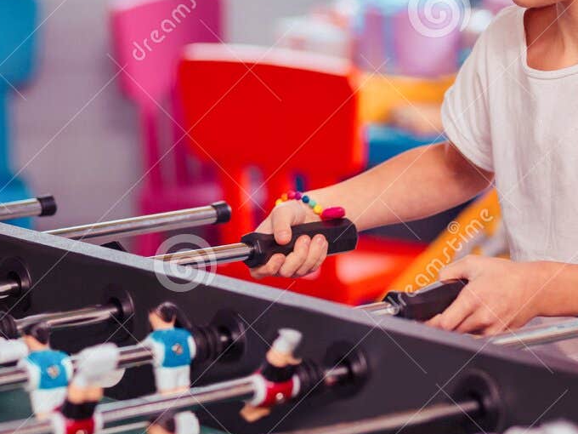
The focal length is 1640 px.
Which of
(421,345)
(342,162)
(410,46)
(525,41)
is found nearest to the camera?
(421,345)

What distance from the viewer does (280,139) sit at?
121 inches

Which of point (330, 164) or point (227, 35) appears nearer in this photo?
point (330, 164)

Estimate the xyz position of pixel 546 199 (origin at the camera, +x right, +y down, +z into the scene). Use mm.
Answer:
(299, -20, 1901)

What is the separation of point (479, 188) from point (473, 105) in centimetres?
14

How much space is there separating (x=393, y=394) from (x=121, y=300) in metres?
0.32

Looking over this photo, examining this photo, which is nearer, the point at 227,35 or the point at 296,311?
the point at 296,311

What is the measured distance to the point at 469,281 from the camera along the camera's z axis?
1.51 meters

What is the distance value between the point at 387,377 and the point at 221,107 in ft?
6.40

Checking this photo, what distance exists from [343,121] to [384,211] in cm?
100

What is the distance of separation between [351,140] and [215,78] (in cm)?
34

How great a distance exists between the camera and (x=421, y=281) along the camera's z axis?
8.72 ft

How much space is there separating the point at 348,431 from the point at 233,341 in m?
0.24

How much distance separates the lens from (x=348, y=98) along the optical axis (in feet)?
9.69

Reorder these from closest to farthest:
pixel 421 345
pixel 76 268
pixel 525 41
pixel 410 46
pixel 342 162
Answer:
pixel 421 345, pixel 76 268, pixel 525 41, pixel 342 162, pixel 410 46

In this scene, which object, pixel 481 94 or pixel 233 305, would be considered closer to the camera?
pixel 233 305

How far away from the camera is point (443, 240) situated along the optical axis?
2.87 meters

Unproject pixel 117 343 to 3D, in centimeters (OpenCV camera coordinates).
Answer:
(-15, 11, 146)

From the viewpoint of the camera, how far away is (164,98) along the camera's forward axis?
4235 millimetres

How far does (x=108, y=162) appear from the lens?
4.58 meters

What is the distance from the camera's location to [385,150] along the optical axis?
334 cm

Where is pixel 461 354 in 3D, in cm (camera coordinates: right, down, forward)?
(13, 10, 123)

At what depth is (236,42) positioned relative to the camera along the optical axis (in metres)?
4.65
